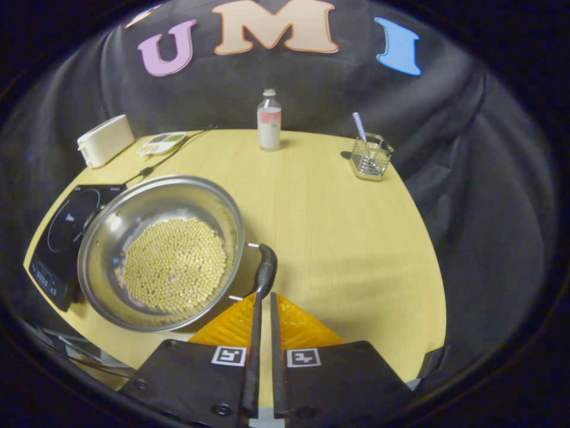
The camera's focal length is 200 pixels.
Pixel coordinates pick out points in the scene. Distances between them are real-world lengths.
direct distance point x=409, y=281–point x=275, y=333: 26.5 centimeters.
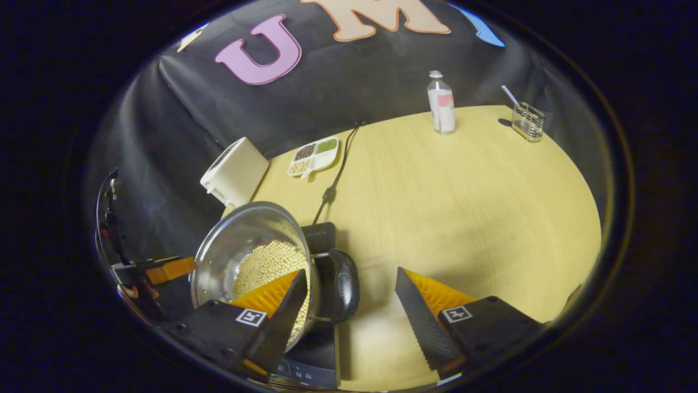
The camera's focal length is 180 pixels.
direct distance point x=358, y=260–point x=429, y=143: 31.2 centimeters.
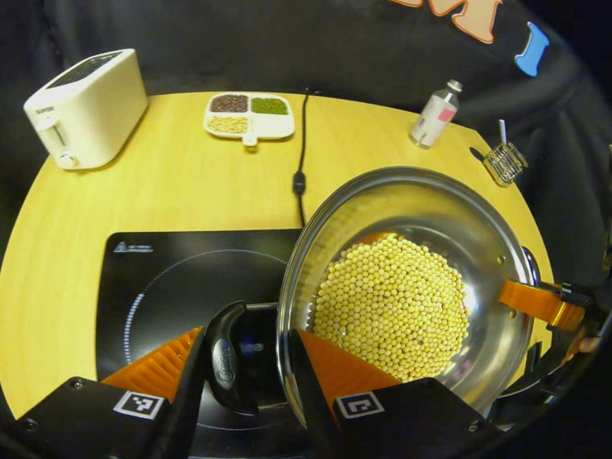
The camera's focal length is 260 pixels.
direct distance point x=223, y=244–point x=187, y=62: 44.4 centimeters.
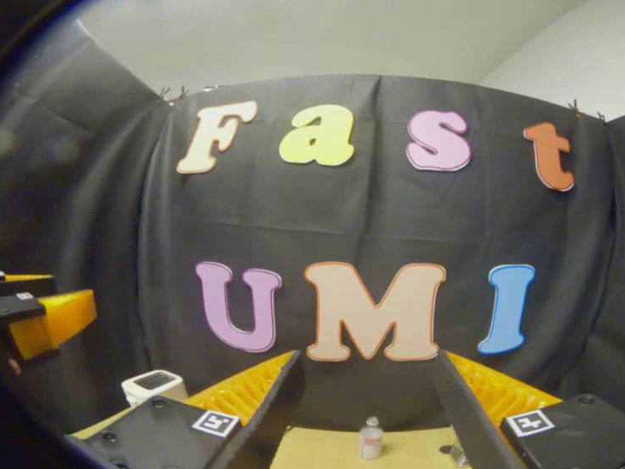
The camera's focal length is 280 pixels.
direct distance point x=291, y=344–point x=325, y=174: 53.9 centimeters.
